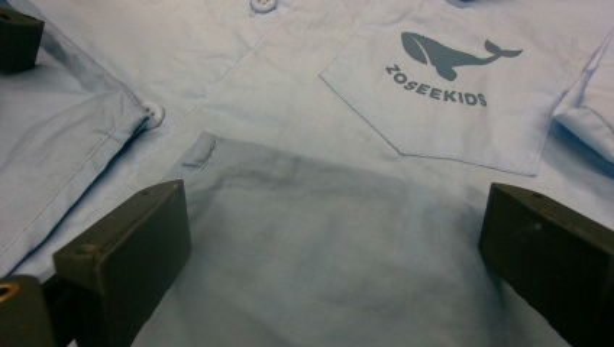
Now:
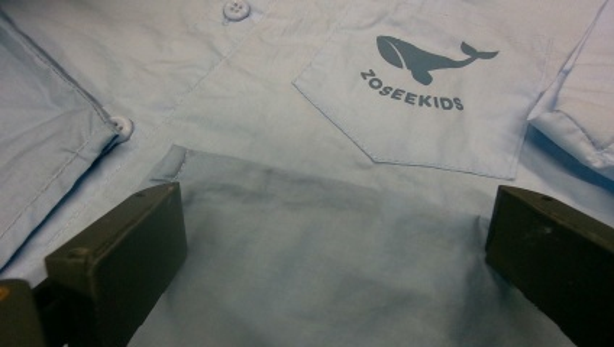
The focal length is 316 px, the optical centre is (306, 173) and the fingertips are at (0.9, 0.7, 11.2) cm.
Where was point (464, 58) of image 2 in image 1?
[488, 55]
